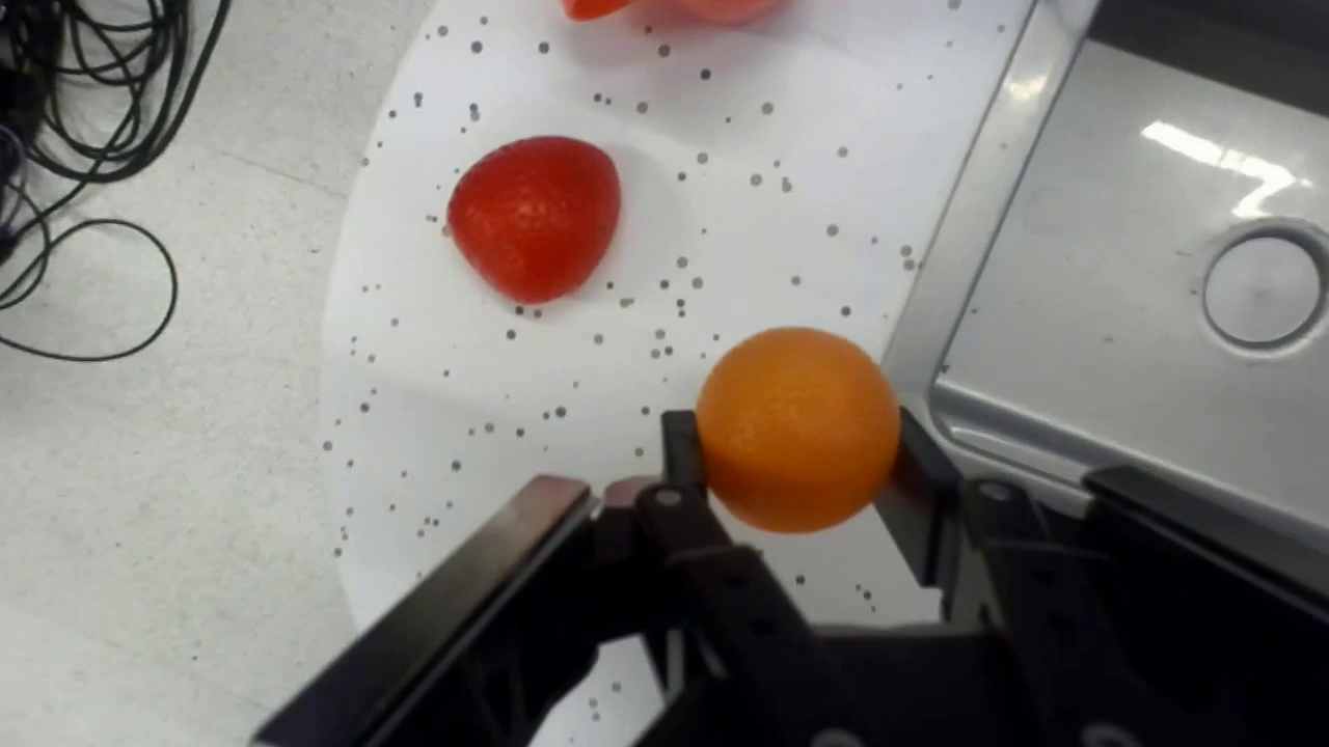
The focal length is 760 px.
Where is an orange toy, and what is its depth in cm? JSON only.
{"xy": [797, 427], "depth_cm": 14.7}
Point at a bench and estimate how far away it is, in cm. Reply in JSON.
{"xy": [749, 240], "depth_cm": 21.6}
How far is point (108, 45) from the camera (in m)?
0.81
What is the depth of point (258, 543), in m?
0.87
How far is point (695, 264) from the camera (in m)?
0.22
